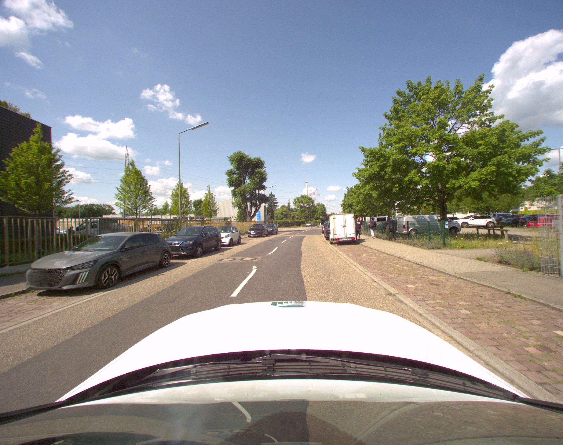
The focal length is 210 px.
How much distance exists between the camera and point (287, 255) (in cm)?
991

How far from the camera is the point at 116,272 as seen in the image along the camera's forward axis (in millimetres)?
5952

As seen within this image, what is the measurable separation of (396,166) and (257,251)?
9.40 m

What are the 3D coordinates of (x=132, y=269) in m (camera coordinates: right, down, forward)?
(-4.83, 1.50, 6.64)

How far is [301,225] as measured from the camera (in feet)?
255

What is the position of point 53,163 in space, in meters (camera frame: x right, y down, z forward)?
(-10.07, -2.46, 9.14)

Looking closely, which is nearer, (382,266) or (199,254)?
(382,266)

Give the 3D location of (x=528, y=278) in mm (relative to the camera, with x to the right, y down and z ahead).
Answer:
(5505, 1286, 4768)

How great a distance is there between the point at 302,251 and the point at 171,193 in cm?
1421

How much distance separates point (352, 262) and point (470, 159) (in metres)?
7.97

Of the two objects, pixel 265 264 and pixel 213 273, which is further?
pixel 265 264

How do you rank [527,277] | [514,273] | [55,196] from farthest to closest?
[55,196]
[514,273]
[527,277]

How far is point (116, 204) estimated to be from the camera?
13340mm

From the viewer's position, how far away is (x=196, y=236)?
10.9m

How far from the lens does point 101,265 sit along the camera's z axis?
18.3 ft

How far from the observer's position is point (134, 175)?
13.6m

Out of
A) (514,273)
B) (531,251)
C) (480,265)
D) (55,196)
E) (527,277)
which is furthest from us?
(55,196)

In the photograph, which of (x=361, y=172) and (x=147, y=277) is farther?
(x=361, y=172)

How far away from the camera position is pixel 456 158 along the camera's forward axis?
1016 cm

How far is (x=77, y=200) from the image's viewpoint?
32.3ft

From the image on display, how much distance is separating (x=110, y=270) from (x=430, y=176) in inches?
572

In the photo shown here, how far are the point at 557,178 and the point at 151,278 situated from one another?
30.1m

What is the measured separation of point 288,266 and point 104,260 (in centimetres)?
524
